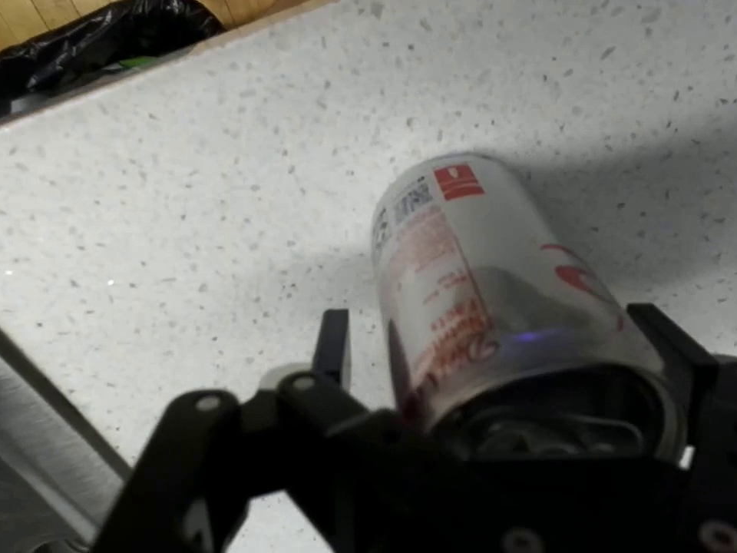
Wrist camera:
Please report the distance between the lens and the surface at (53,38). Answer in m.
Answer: 0.508
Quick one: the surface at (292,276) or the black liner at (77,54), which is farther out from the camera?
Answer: black liner at (77,54)
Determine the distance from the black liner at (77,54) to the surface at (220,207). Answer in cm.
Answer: 44.2
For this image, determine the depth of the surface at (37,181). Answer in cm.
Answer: 18.1
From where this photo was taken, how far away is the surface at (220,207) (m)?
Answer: 0.189
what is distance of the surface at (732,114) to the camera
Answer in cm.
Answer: 18.1
